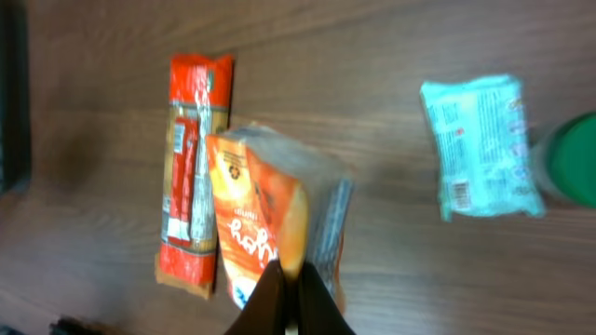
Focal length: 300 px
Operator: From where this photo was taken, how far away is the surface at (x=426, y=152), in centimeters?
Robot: approx. 29.8 centimeters
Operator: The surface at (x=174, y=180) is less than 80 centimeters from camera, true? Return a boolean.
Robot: true
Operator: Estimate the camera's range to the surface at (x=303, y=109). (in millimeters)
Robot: approx. 343 millimeters
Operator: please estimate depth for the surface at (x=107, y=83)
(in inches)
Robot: approx. 17.9 inches
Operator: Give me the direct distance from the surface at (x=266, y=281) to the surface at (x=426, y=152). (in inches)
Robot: approx. 10.4 inches
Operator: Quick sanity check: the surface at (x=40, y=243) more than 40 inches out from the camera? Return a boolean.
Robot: false
